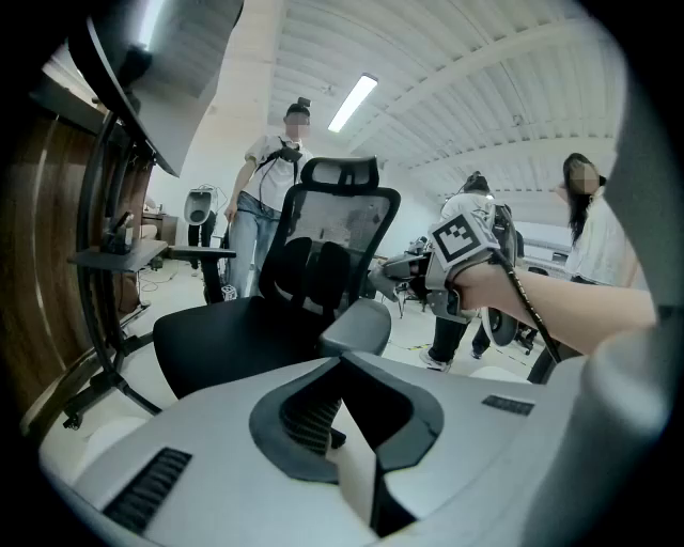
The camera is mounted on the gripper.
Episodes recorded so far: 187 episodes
Input: distance from camera to the spot at pixel x=301, y=185? Report lengths in centimeters.
Output: roughly 62.1 cm
Input: Pick the farther one: the spot at pixel x=258, y=221 or the seat at x=226, y=343.
Output: the spot at pixel x=258, y=221
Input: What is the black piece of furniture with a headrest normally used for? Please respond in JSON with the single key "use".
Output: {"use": "sitting on, typically while working at a desk"}
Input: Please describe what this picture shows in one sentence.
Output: The picture shows a black office chair in a bright white room, with several people standing around and an arm at the right holding a device that bears a black-and-white square marker.
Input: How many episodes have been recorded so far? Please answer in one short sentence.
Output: So far, 187 episodes have been recorded.
Input: At what distance from the camera does the chair at x=330, y=219 appear? Report lengths in centimeters.
Output: roughly 58.2 cm
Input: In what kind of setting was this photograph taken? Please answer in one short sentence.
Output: It was taken indoors, in a room with white walls and a white ribbed ceiling.
